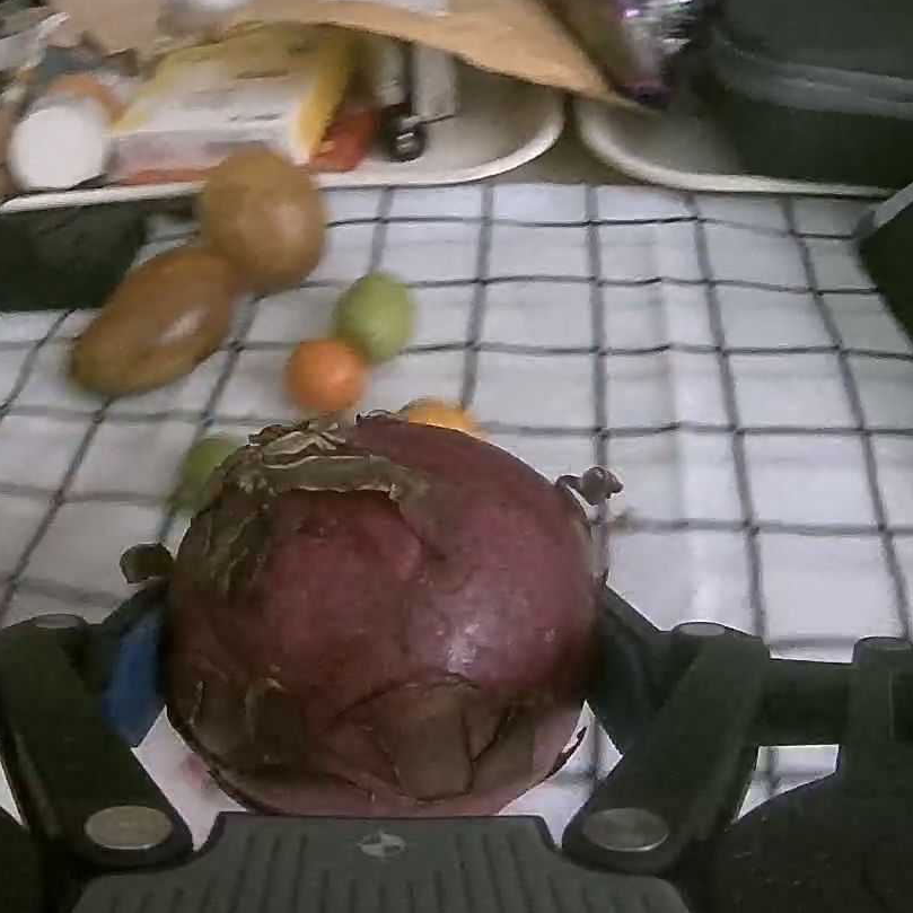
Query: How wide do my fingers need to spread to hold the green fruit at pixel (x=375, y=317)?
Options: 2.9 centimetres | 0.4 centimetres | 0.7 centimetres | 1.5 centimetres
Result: 2.9 centimetres
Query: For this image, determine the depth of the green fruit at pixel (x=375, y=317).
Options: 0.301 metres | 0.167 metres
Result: 0.301 metres
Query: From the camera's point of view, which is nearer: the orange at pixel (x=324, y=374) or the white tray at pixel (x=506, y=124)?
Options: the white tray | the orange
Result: the orange
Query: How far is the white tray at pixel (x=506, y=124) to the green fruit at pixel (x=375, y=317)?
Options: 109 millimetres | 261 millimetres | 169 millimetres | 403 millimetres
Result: 169 millimetres
